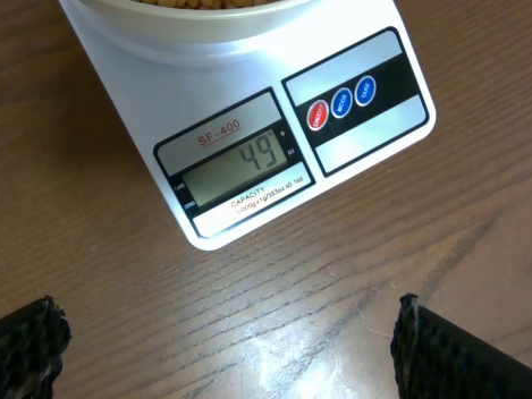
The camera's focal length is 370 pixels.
Question: Roughly how long would you say the display at 254,159 is?
Answer: I'd guess 0.051 m.

Question: What would you say the width of the display at 254,159 is?
Answer: 0.019 m or so.

